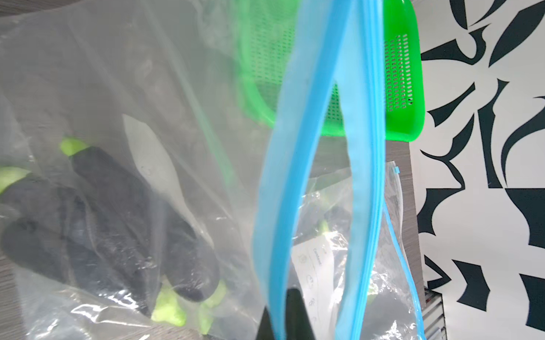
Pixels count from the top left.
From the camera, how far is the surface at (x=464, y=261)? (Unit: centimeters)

~56.2 centimeters

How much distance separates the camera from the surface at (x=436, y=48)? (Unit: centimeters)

~57.3 centimeters

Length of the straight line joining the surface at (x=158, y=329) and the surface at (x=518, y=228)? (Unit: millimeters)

~655 millimeters

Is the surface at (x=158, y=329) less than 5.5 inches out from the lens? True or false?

False

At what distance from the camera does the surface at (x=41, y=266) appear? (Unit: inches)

~8.8 inches

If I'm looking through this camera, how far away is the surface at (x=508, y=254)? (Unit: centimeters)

~49.8 centimeters

